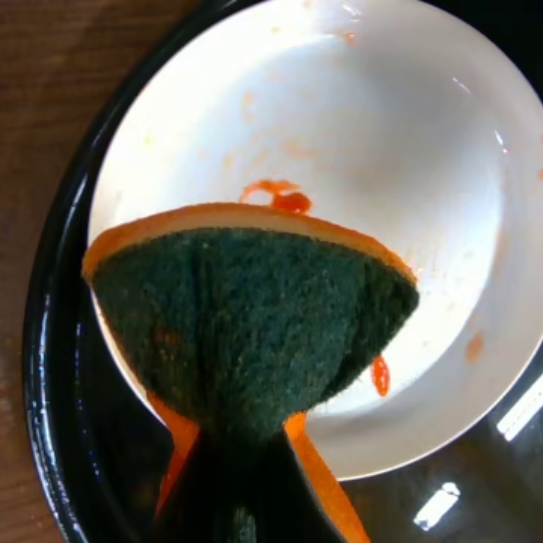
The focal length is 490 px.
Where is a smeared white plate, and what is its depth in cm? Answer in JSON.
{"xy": [355, 98], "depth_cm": 18.9}
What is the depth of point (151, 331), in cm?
7.4
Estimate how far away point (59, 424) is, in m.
0.193
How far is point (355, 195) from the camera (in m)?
0.199
